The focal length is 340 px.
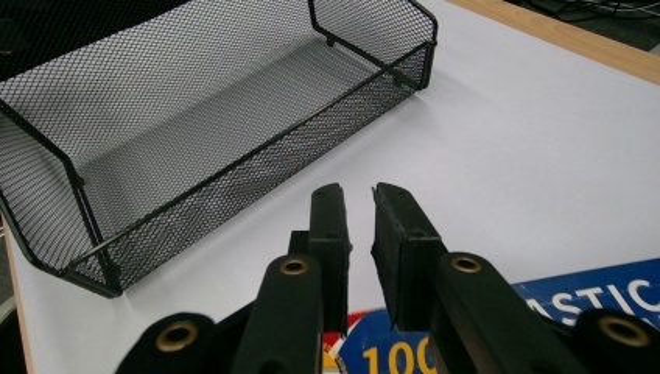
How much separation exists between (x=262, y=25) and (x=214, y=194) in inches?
11.46

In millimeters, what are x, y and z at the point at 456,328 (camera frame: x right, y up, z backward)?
(23, -26, -61)

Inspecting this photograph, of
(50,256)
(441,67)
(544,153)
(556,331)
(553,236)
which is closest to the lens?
(556,331)

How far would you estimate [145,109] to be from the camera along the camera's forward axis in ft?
1.179

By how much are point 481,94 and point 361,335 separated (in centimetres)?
25.4

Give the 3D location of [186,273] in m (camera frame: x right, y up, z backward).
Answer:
(-0.103, -0.063, -0.244)

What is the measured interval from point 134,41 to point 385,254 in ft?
1.535

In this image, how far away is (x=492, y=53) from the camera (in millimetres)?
342

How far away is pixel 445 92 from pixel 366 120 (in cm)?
9.1

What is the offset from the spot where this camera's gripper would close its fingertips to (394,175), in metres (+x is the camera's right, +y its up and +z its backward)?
(0.043, 0.016, -0.159)

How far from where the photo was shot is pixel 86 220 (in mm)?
269

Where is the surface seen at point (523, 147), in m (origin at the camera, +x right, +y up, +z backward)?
(0.158, 0.032, -0.273)

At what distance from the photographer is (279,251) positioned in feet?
0.804

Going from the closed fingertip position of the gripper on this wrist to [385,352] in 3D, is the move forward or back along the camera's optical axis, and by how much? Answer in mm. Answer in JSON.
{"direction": "forward", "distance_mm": 37}

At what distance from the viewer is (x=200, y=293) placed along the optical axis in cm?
23.4

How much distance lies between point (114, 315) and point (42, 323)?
5.1 centimetres

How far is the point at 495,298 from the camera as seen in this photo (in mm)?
60

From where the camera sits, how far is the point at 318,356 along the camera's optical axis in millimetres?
51

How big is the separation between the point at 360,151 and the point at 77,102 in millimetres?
328

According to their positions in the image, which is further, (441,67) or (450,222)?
(441,67)

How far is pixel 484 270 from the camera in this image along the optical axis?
6.8cm

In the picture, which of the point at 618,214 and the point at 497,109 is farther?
the point at 497,109

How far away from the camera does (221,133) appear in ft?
1.059

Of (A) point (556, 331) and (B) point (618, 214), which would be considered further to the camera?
(B) point (618, 214)

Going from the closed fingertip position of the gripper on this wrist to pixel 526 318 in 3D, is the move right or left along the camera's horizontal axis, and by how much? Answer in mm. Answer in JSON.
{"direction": "right", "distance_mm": 24}

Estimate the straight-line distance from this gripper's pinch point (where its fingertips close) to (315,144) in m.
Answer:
0.155

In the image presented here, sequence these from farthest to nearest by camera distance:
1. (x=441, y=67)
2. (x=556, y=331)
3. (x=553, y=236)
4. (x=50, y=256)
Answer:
(x=441, y=67) → (x=553, y=236) → (x=50, y=256) → (x=556, y=331)
